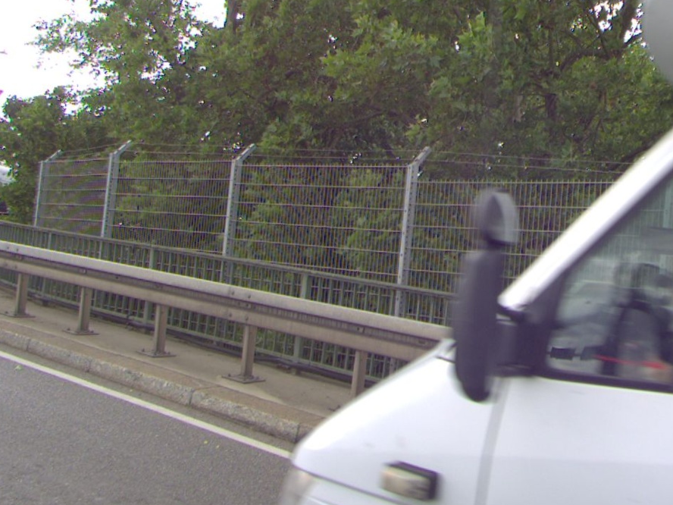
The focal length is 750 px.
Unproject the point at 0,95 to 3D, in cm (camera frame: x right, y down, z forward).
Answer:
(-644, -299, 1658)

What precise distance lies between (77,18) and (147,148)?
994 centimetres

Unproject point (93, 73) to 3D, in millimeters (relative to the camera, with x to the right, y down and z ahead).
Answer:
(-5714, -4212, 19979)

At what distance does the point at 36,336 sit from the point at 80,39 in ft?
50.9

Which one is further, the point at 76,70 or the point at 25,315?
the point at 76,70

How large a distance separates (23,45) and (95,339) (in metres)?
15.8

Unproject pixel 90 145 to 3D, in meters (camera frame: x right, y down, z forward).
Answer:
(-5.48, -2.37, 18.93)

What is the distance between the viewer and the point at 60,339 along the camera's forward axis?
848 cm

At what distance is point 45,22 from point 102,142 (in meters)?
4.62

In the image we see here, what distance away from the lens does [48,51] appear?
22002 mm

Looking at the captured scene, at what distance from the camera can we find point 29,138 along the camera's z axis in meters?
18.8

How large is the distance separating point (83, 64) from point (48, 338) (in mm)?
14790

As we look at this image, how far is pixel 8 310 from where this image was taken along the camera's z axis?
1042 cm

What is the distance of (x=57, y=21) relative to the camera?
2151cm

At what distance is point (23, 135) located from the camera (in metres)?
18.8

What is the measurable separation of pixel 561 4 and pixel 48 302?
34.8 ft

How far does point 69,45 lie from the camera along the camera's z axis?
73.9 feet

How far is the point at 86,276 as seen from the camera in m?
8.83

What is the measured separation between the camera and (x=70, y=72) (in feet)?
71.6
